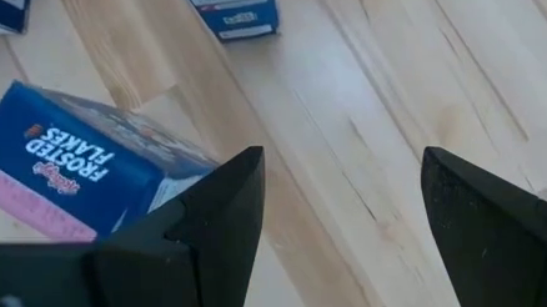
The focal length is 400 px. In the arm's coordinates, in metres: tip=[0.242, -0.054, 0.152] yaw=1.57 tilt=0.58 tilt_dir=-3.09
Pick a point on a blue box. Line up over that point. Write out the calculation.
Blue box: pixel (70, 161)
Going straight down, the gripper lands at: (332, 176)
Gap right in the image ~ -0.098 m
Gap up in the image ~ 0.002 m
Image right, in the arm's axes = (cos(yaw), sin(yaw)) = (cos(1.57), sin(1.57)) = (0.001, 1.000)
Image up, in the arm's axes = (-sin(yaw), cos(yaw)) = (-1.000, 0.001)
Move = gap right * image right + gap up * image up = -0.098 * (0.001, 1.000) + 0.002 * (-1.000, 0.001) = (-0.002, -0.098) m
Goal = tip + move = (0.242, -0.054) + (-0.002, -0.098) = (0.240, -0.152) m
Length of the move = sqrt((-0.002)**2 + (-0.098)**2) = 0.098 m
Lined up to begin with (within 0.02 m)? 0.098 >= 0.02, so no
